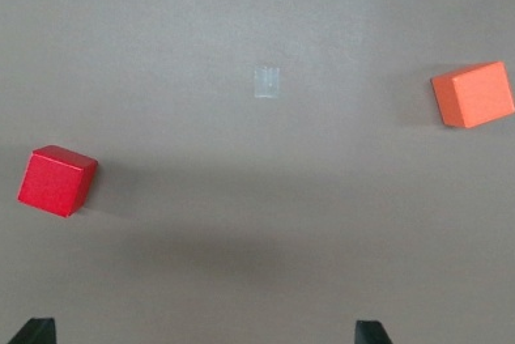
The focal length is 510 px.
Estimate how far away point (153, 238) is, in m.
0.509
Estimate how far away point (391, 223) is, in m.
0.515
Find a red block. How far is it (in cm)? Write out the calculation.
Position in the image: (59, 174)
Endpoints: (47, 211), (67, 150)
Span in pixels = √((67 − 47)² + (211 − 150)²) = 64 px
Actual span ≈ 5.9 cm
Distance from the camera = focal length × actual span / span in pixels = 510 × 5.9 / 64 = 47.0 cm
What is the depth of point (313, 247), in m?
0.515
